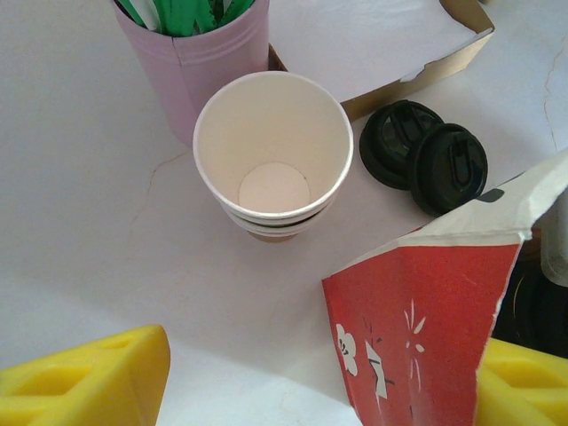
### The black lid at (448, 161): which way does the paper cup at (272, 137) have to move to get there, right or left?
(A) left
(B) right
B

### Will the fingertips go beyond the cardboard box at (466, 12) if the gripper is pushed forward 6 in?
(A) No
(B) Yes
A

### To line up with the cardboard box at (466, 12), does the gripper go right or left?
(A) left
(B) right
B

